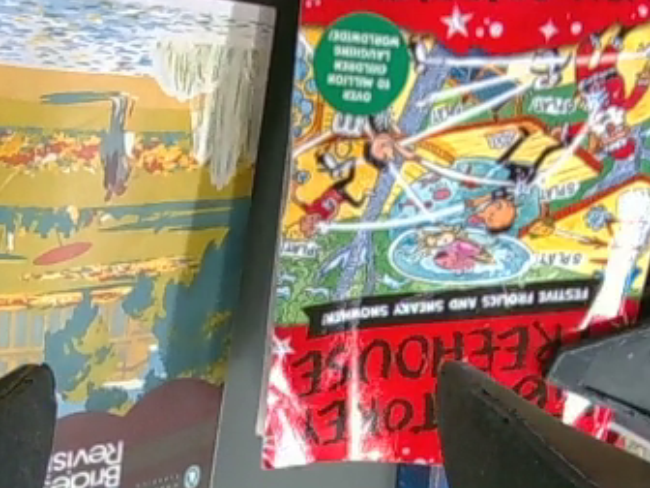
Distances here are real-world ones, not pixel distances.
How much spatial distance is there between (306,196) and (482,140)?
0.061 m

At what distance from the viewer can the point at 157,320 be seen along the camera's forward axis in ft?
0.865

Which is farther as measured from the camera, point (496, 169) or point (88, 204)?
point (496, 169)

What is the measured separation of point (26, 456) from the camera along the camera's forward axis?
0.407 ft

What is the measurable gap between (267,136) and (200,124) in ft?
0.164

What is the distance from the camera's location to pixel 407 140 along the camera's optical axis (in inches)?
9.94

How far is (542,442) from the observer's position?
102 millimetres

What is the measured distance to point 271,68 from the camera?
0.293 metres

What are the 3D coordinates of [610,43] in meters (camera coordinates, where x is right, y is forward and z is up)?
(0.092, 0.260, 0.065)

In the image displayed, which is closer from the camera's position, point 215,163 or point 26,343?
point 26,343

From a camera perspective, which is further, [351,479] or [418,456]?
[351,479]

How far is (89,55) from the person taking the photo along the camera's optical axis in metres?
0.221

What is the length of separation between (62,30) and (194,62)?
0.148 feet

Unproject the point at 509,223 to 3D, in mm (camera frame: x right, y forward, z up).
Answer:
(62, 266, 7)

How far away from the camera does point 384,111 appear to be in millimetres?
249

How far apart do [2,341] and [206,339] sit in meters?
0.077

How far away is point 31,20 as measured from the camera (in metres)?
0.207
